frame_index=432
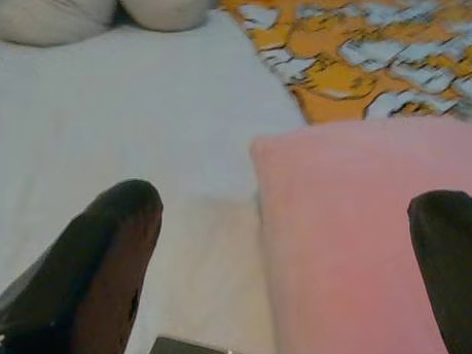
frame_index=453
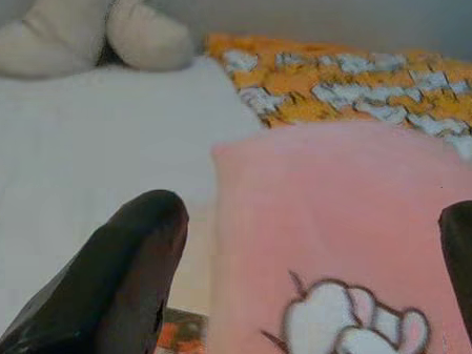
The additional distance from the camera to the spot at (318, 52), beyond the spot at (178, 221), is 110.0 cm.
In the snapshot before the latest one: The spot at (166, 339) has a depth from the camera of 32.3 cm.
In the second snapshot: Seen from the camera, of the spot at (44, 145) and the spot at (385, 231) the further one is the spot at (44, 145).
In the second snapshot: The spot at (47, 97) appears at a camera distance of 86.8 cm.
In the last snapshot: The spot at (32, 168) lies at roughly 60.4 cm from the camera.
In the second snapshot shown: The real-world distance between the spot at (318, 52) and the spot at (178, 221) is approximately 118.7 cm.
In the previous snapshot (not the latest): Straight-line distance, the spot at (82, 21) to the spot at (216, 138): 53.2 cm.
